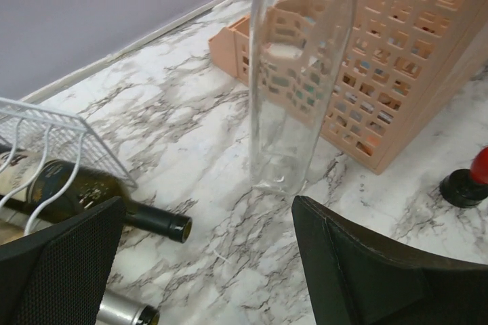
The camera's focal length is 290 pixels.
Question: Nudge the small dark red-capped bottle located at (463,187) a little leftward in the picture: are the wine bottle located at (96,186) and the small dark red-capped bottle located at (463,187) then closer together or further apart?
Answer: closer together

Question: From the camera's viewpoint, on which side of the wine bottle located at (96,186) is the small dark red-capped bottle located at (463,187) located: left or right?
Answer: right

